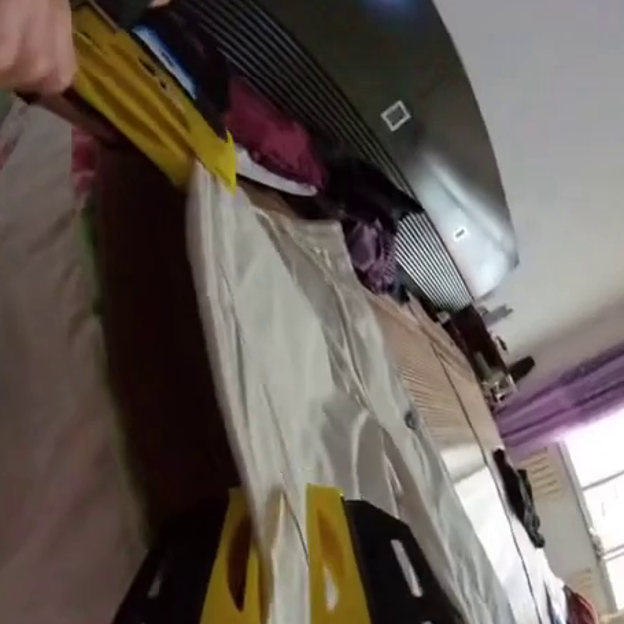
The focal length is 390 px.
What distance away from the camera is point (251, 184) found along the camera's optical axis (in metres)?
0.726

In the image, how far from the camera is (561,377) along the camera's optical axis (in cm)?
381.8

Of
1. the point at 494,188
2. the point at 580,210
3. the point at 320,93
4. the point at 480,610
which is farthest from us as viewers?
the point at 580,210

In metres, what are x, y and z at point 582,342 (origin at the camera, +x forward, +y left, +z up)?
(3.924, -3.035, -0.126)

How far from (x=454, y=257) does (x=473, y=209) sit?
327 mm

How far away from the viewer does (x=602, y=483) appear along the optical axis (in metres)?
3.315

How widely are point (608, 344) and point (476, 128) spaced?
3697 mm

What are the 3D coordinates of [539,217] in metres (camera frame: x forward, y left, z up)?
(2.265, -1.383, 0.665)

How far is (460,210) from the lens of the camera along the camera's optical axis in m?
1.785

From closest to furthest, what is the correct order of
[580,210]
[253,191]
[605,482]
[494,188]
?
[253,191] → [494,188] → [580,210] → [605,482]

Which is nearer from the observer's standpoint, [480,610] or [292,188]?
[480,610]

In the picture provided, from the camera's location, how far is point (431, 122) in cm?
132.6

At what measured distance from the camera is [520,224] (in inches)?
89.61

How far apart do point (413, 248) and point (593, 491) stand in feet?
11.725

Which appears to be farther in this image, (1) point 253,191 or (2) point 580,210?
(2) point 580,210

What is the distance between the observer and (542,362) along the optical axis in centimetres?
400.6

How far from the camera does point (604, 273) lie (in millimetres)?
3079

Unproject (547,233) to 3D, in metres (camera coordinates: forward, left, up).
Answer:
(2.417, -1.539, 0.609)

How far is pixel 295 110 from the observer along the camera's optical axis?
1.109 meters

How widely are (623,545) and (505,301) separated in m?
3.024

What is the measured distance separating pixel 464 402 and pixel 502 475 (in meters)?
0.352

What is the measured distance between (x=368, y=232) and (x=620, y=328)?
4359mm

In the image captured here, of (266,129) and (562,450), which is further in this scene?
(562,450)
